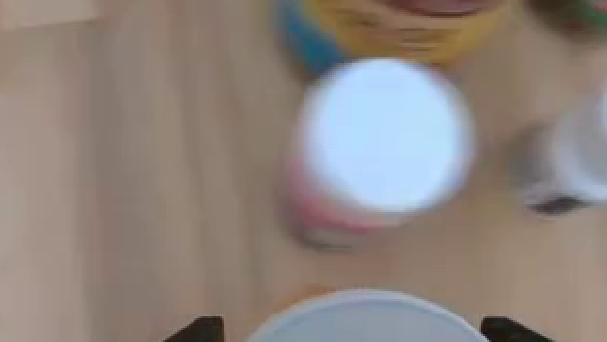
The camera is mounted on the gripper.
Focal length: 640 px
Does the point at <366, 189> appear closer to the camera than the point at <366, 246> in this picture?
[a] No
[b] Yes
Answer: b
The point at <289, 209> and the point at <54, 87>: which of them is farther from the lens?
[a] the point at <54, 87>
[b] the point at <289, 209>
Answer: a
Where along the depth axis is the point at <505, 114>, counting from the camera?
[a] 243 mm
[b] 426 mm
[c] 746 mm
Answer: a
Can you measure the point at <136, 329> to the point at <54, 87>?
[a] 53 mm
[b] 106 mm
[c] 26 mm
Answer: b
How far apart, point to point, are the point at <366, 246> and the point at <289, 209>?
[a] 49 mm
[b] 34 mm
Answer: b
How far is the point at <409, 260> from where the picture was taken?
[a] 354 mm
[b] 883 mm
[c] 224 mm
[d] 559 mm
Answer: c
